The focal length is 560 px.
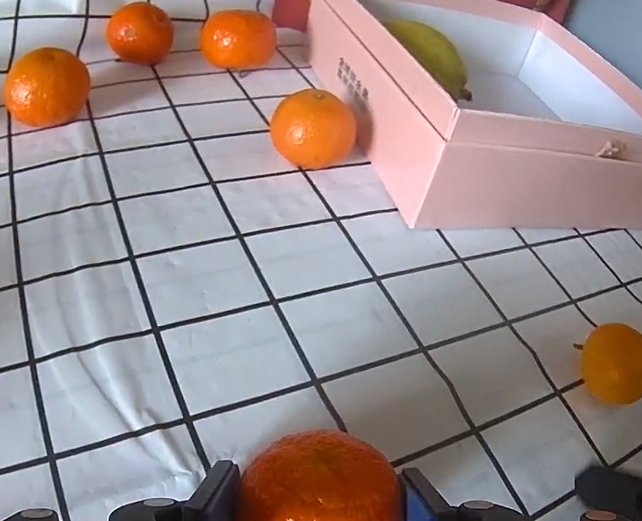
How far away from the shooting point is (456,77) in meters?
0.325

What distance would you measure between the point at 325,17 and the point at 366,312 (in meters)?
0.221

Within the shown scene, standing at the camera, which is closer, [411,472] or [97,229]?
[411,472]

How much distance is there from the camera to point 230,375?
19.1cm

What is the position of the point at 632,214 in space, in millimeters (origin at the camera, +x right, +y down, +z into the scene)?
(193, -35, 311)

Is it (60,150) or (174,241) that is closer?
(174,241)

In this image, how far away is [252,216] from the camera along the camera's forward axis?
25.4cm

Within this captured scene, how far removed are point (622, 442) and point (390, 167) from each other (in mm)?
171

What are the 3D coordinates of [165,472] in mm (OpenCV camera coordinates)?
(-49, 65, 161)

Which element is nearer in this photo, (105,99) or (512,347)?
(512,347)

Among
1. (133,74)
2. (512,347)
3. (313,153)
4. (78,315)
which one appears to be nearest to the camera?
(78,315)

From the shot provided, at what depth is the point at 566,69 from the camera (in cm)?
40.1

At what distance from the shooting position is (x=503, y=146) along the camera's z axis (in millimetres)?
242

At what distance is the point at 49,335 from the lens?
0.617ft

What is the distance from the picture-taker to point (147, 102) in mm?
312

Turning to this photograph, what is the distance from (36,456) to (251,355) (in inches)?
3.32

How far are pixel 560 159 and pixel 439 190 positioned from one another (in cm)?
6.7

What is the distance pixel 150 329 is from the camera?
199mm

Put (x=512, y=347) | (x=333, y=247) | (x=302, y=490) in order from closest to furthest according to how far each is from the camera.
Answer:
(x=302, y=490) → (x=512, y=347) → (x=333, y=247)

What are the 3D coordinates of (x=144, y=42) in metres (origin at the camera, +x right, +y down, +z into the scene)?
(-0.110, -0.141, 0.325)

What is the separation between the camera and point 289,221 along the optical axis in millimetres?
257

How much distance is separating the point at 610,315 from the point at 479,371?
0.317 ft

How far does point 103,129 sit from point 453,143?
18.3 centimetres
